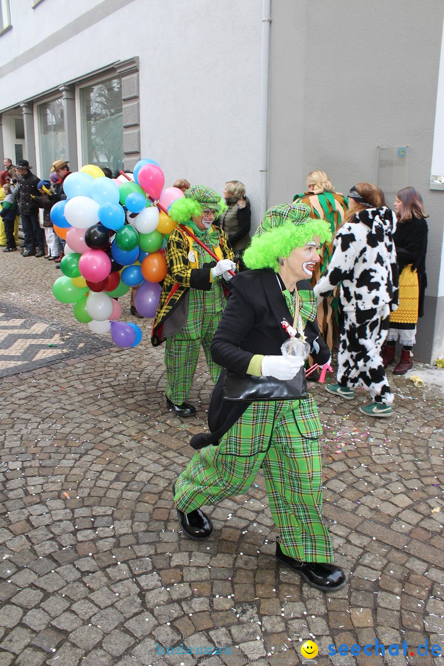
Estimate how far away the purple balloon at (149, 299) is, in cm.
448.8
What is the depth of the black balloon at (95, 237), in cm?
402.0
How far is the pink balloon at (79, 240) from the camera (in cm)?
416.0
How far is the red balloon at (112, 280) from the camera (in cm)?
444.1
